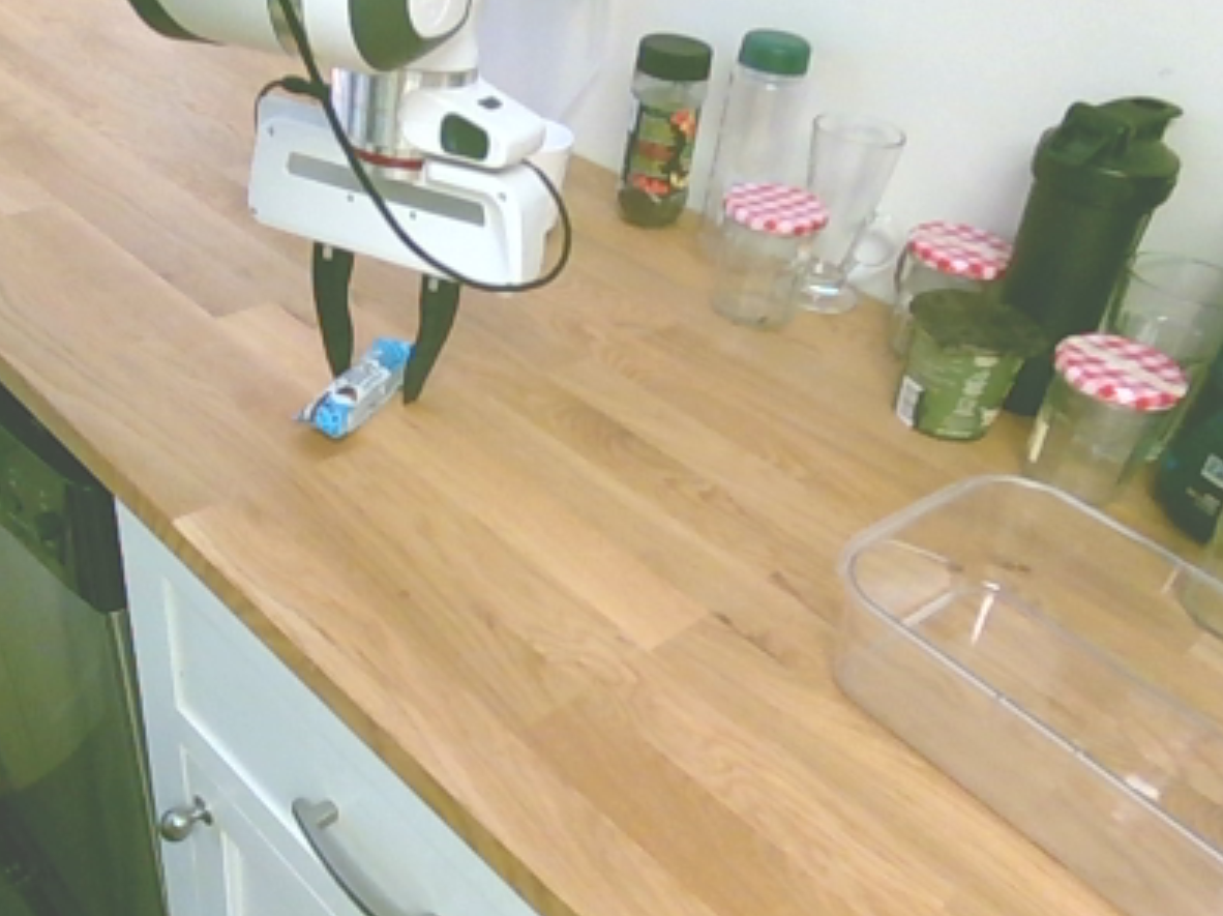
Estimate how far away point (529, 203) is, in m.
0.732
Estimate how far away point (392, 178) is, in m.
0.752
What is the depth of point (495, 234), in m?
0.737
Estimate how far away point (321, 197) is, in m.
0.776
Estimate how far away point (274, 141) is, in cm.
77.2
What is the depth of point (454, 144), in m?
0.707
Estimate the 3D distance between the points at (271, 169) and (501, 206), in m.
0.166
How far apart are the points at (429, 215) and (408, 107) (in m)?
0.071
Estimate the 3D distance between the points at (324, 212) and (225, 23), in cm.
16.6
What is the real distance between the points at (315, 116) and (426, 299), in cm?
13.2
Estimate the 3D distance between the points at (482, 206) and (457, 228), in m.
0.021
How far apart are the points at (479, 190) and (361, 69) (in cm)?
11.9
